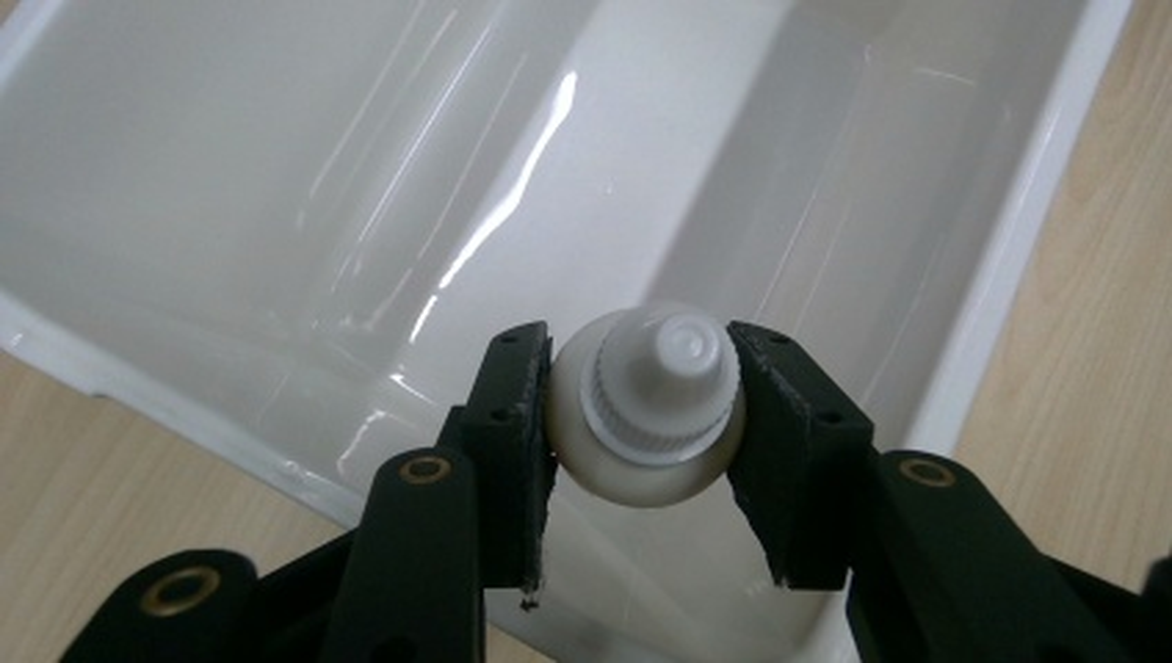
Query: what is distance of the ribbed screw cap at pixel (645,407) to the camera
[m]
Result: 0.079 m
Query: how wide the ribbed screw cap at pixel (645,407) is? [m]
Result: 0.021 m
